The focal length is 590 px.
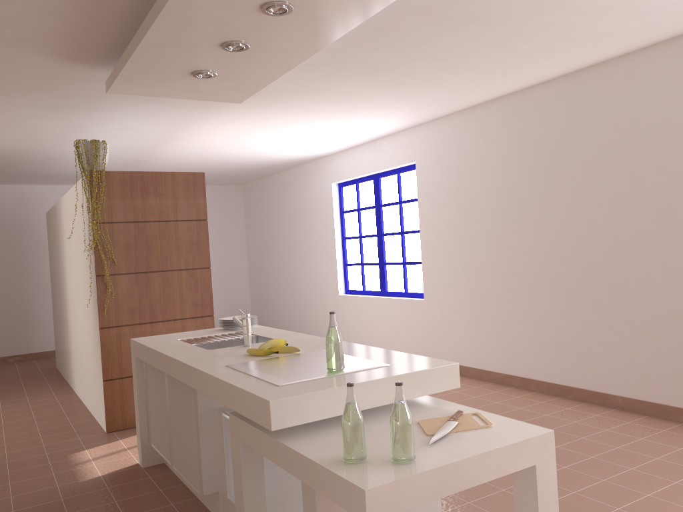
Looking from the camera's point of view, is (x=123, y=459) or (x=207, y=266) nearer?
(x=123, y=459)

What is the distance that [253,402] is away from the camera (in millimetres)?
2047

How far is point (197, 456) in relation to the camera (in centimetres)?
282

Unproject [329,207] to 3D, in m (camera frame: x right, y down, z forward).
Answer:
(-0.15, -0.63, 7.65)

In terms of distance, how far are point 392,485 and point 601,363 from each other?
3.32 meters

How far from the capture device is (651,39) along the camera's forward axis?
378 cm

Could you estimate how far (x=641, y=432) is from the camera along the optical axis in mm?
3754

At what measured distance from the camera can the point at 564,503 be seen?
2.83m

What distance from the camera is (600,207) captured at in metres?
4.31

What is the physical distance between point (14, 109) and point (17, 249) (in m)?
4.55

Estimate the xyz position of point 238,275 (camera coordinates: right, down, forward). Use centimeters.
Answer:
(-175, 33, 1005)

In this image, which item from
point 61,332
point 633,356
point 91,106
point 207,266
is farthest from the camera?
point 61,332

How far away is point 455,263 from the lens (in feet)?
18.6

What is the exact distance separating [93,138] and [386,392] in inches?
182

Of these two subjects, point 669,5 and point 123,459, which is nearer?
point 669,5

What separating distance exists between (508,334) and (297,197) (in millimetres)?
4163

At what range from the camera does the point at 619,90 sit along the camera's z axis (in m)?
4.13

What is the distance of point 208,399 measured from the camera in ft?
9.33

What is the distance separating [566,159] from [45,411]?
16.2 ft

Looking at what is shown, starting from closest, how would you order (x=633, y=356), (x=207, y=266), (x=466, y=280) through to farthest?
(x=633, y=356)
(x=207, y=266)
(x=466, y=280)

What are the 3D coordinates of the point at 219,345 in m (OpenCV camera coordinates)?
(-0.72, 0.52, 3.46)

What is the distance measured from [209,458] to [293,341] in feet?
2.38

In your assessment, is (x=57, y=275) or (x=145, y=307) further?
(x=57, y=275)
